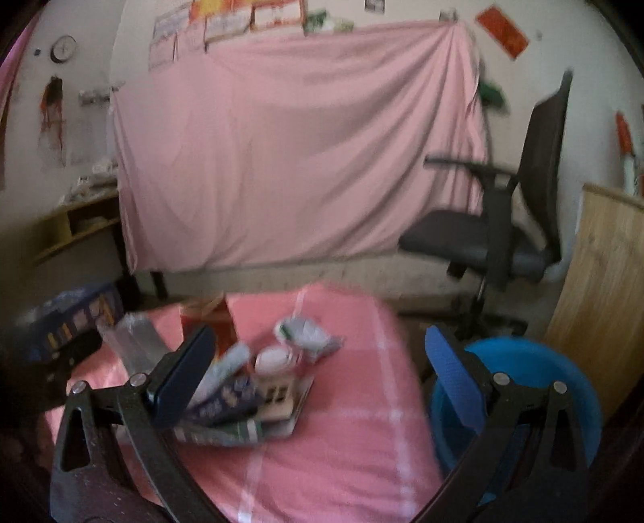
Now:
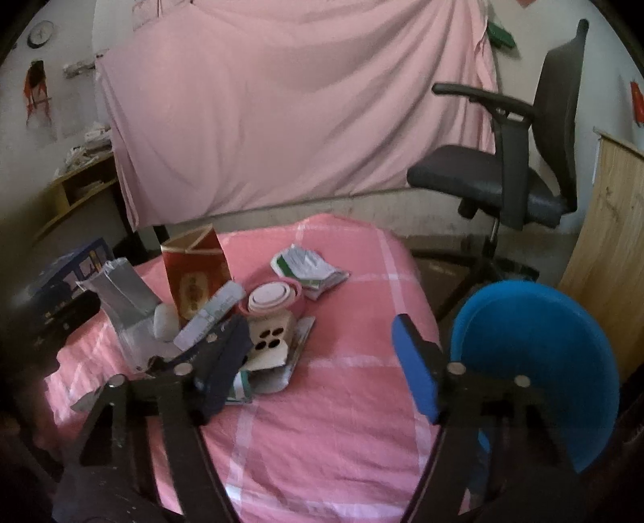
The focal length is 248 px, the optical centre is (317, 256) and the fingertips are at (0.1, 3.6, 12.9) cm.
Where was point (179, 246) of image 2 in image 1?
[195, 312]
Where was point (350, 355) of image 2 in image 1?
[344, 409]
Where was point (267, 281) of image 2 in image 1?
[271, 344]
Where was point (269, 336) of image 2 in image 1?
[276, 393]
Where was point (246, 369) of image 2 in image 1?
[257, 419]
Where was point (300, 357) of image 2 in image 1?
[302, 410]
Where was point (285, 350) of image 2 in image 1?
[290, 405]
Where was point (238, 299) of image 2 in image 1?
[246, 360]
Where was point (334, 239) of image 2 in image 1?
[330, 309]
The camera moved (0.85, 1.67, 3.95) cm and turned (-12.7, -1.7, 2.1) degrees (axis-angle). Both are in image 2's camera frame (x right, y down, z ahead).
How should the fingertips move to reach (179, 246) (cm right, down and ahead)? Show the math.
Match in image 1: (195, 312)
Lens distortion: too large to triangulate
Estimated depth ≈ 19.9 cm
Right of the camera ≈ -12.5 cm
Down from the camera ≈ -0.9 cm
Offset = (right, down, depth) - fingertips = (-12.5, -0.9, 19.9) - (0.1, 3.6, 12.9) = (-12.6, -4.5, 7.0) cm
Between the fingers? no
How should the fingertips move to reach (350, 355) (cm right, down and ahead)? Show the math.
Match in image 1: (344, 409)
Lens distortion: too large to triangulate
Estimated depth ≈ 16.2 cm
Right of the camera ≈ 2.3 cm
Down from the camera ≈ 6.9 cm
Offset = (right, down, depth) - fingertips = (2.3, 6.9, 16.2) - (0.1, 3.6, 12.9) = (2.2, 3.3, 3.3) cm
Between the fingers? no
